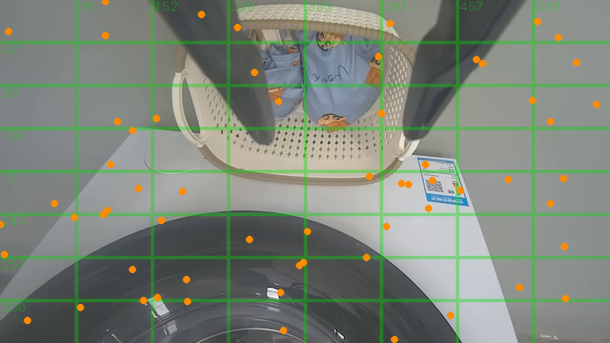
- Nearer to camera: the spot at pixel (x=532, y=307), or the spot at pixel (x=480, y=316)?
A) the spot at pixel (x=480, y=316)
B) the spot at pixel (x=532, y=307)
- A
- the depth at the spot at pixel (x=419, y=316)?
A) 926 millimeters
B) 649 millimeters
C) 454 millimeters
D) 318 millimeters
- D
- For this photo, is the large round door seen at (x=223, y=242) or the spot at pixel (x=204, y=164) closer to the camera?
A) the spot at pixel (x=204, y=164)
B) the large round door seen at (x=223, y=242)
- B
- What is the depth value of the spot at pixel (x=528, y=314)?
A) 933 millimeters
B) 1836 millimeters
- A
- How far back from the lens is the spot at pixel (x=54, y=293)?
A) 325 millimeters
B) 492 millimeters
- A
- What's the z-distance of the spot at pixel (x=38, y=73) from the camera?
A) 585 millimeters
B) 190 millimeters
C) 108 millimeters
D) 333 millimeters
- A
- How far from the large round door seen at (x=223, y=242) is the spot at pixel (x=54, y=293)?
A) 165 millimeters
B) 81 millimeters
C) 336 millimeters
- A
